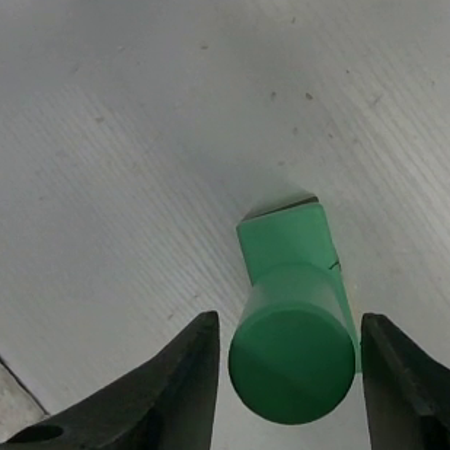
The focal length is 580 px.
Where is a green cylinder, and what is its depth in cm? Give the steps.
Position in the image: (293, 351)
Edges: (232, 343), (353, 343)
Span in the image = 353 - 232 = 121 px
Real span ≈ 2.7 cm
Distance from the camera = focal length · real span / span in the image = 580 · 2.7 / 121 = 12.9 cm
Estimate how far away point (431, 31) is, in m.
0.25
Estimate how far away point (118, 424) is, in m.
0.08
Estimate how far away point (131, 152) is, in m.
0.25
